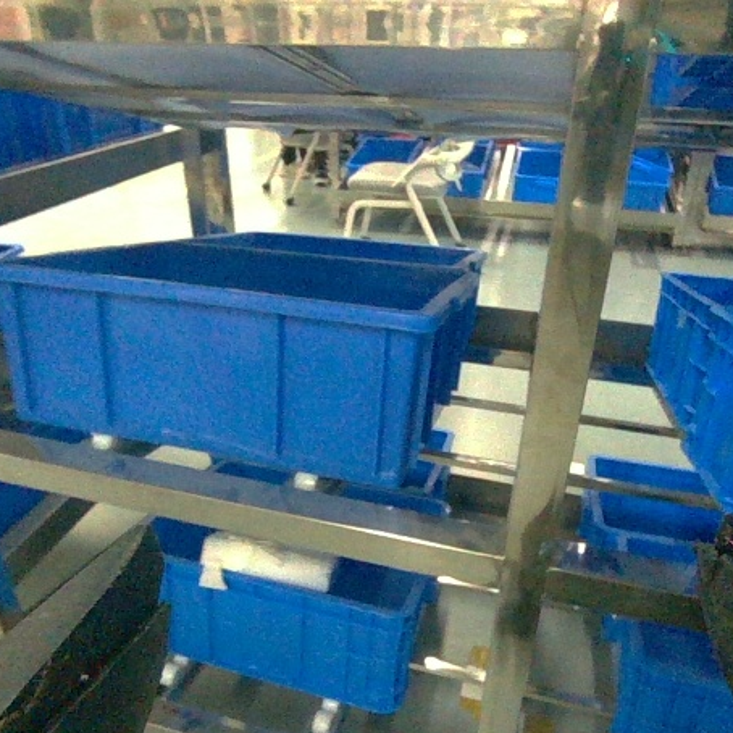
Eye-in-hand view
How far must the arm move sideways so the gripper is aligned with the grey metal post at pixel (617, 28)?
Right: 120 mm.
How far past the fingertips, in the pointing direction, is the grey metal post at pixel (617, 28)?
323 mm.
